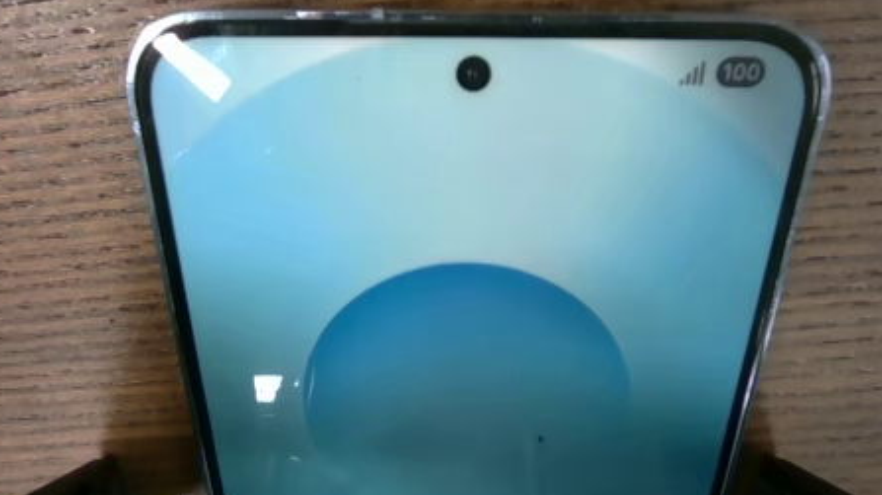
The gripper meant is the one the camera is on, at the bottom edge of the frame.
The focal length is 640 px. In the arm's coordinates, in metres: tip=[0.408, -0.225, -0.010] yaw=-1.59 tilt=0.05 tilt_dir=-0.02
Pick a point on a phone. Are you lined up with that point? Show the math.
Phone: pixel (476, 196)
Where the gripper would land: (438, 492)
Gap right in the picture ≈ 0.004 m
Gap up in the picture ≈ 0.047 m
Picture right, in the arm's axes = (cos(yaw), sin(yaw)) = (cos(-1.59), sin(-1.59)) = (-0.019, -1.000)
Picture up, in the arm's axes = (-sin(yaw), cos(yaw)) = (1.000, -0.019)
Move = gap right × picture right + gap up × picture up = 0.004 × (-0.019, -1.000) + 0.047 × (1.000, -0.019) = (0.047, -0.005) m
New position = tip + move = (0.408, -0.225) + (0.047, -0.005) = (0.455, -0.230) m
Distance to move = √(0.047² + (-0.005)²) = 0.047 m
Lined up (within 0.02 m)? 0.047 ≥ 0.02, so no
